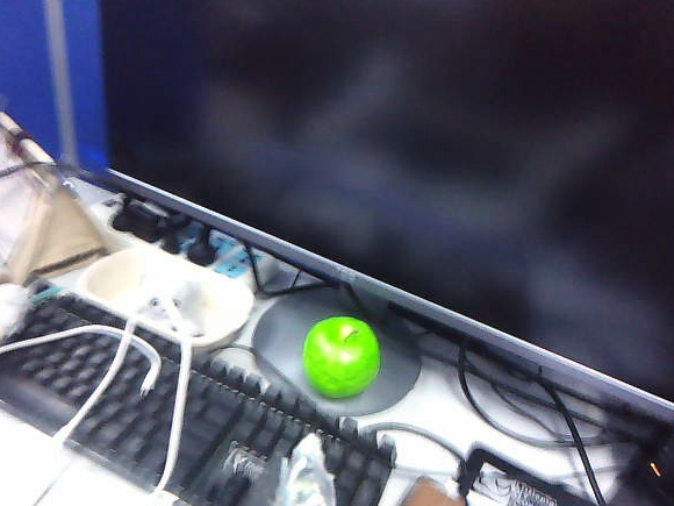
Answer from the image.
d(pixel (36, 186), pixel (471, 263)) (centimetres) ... 48.8
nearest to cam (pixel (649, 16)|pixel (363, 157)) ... pixel (649, 16)
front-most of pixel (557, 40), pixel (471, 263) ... pixel (557, 40)
